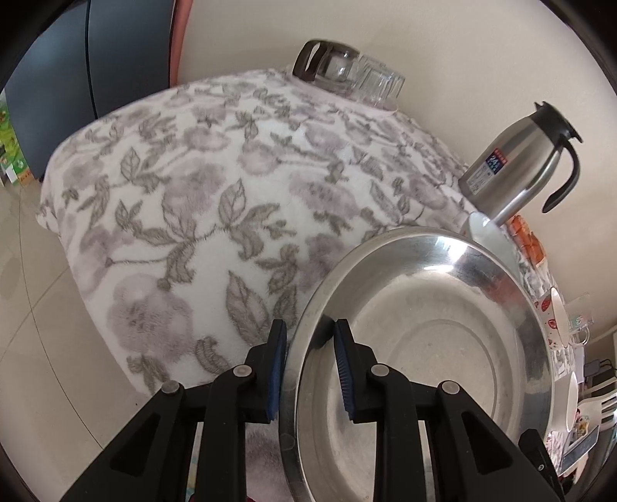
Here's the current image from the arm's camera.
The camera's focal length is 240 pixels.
The image puts the spot at pixel (234,391) at a depth of 6.5 cm.
The z-distance from the camera to the spot at pixel (123,324) is 12.7 cm.
Between the bench at (185,201) and the spot at pixel (137,313), the one closer to the camera is the spot at pixel (137,313).
The segment joining the bench at (185,201) and the spot at pixel (234,391) has a length of 17.9 cm.
The spot at pixel (376,282) lies at roughly 14.6 cm from the camera.
The vector from the spot at pixel (137,313) to the spot at pixel (123,324) has a length of 1.5 cm.
Weighing the spot at pixel (192,304) against the spot at pixel (352,107) for camera distance, the nearer is the spot at pixel (192,304).
